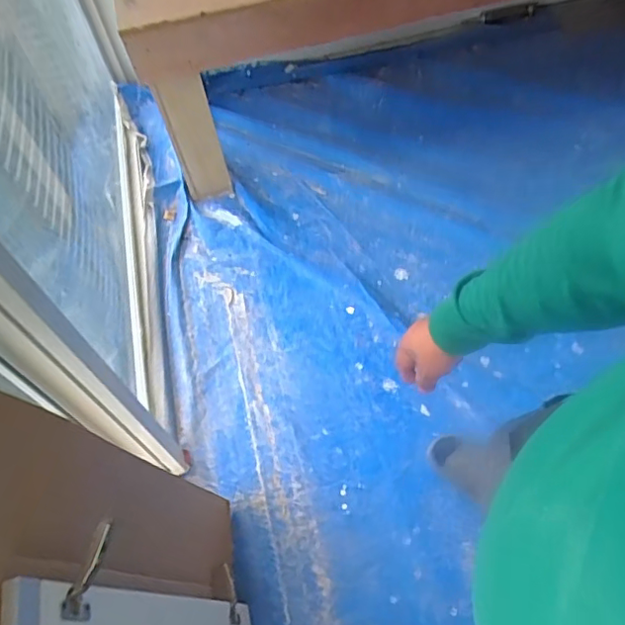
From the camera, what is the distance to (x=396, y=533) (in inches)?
51.35

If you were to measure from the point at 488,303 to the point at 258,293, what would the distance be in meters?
1.197

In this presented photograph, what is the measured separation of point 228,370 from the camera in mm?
1556

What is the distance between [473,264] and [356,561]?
0.850 meters

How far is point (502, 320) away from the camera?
532 millimetres

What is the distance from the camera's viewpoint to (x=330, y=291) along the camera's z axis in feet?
5.365

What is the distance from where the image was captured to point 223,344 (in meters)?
1.602

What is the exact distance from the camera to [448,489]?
1.327 m

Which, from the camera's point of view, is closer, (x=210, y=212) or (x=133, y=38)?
(x=133, y=38)

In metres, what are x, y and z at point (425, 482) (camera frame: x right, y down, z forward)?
(0.269, 0.402, 1.343)

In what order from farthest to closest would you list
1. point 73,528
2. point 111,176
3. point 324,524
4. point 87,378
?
point 111,176 > point 324,524 > point 87,378 > point 73,528

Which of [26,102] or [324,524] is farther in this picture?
[26,102]

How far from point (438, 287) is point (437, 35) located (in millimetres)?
1159

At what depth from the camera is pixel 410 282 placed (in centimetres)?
164.9

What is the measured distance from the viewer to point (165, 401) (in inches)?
59.10

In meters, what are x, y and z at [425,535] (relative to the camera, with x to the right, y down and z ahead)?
(0.258, 0.508, 1.291)

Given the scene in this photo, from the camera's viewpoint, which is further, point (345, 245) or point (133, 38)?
point (345, 245)

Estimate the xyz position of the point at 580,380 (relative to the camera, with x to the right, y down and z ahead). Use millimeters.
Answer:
(648, 163, 1366)

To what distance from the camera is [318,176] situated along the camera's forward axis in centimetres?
191.4

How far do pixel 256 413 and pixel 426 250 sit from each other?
27.12 inches

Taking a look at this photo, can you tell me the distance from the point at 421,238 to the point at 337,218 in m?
0.291

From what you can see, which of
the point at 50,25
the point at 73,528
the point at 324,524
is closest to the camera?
the point at 73,528

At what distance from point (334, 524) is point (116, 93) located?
1714mm
